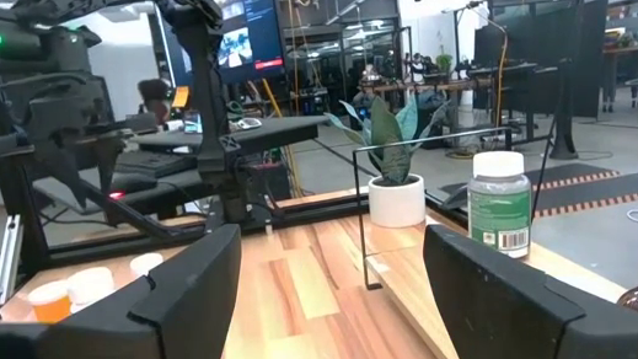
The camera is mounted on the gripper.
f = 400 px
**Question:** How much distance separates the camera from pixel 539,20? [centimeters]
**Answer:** 395.3

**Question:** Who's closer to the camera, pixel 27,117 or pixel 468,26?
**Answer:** pixel 27,117

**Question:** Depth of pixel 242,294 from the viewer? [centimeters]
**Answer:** 52.9

